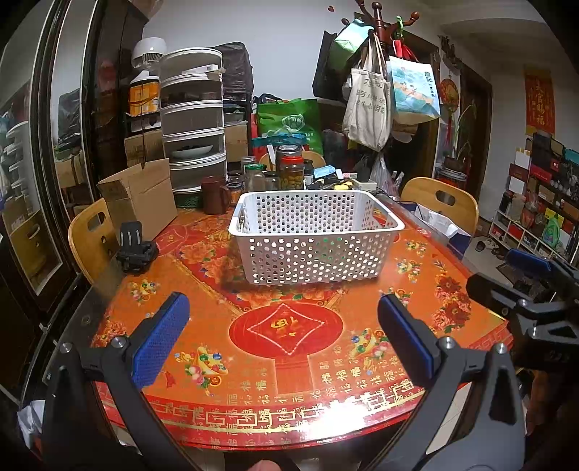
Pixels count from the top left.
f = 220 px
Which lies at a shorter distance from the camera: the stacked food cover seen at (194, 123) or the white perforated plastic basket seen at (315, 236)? the white perforated plastic basket
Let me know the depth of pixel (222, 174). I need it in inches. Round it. 31 inches
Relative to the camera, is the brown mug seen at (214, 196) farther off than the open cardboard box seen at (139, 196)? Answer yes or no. yes
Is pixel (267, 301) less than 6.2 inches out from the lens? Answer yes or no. no
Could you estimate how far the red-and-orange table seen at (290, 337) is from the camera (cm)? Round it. 31 centimeters
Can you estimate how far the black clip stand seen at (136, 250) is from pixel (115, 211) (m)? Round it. 0.15 meters
